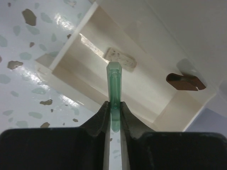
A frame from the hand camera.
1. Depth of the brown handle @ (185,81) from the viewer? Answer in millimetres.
142
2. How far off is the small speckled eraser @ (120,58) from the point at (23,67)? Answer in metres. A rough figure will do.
0.15
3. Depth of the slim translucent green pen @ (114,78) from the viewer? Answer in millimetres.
124
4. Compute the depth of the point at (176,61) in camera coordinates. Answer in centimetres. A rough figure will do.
13
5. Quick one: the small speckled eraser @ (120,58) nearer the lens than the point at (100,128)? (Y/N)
N
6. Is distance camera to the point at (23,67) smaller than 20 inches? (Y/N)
Y
